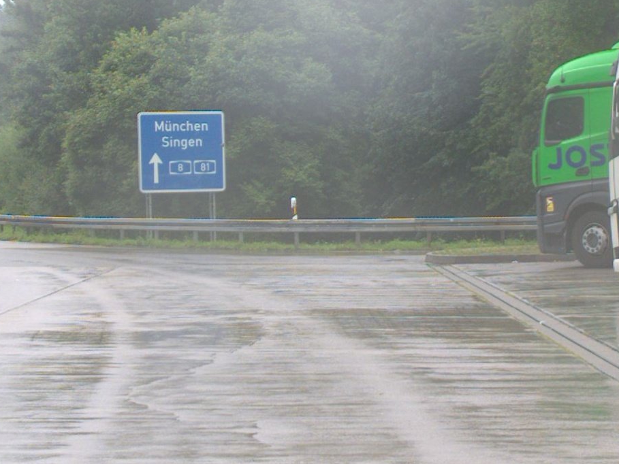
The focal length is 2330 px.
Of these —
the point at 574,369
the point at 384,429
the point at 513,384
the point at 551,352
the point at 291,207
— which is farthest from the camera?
the point at 291,207

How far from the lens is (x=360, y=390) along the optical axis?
17.3 metres

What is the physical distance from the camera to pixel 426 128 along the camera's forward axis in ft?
262

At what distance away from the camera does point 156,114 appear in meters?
66.3

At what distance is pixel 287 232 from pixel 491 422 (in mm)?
55708

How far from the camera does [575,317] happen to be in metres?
27.2

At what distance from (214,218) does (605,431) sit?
57.5m

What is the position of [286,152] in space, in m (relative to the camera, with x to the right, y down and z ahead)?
(-0.71, -2.41, 70.97)

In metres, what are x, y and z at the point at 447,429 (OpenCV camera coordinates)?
(0.86, 1.23, 14.58)

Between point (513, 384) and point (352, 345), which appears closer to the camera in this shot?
point (513, 384)

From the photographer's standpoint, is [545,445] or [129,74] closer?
[545,445]

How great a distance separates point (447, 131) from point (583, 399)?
2488 inches

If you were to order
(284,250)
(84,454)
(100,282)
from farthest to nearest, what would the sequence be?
(284,250)
(100,282)
(84,454)

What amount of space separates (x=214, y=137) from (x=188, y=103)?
4642mm

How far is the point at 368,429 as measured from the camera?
47.7 ft

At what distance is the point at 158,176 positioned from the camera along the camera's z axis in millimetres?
66010

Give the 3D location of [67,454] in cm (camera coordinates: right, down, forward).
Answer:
(-135, 124, 1305)

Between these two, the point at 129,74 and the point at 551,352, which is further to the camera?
the point at 129,74

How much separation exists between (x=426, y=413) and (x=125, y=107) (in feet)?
187

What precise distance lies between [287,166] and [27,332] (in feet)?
153

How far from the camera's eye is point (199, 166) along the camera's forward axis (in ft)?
219

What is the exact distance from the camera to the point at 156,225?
211ft

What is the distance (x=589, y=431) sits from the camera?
582 inches
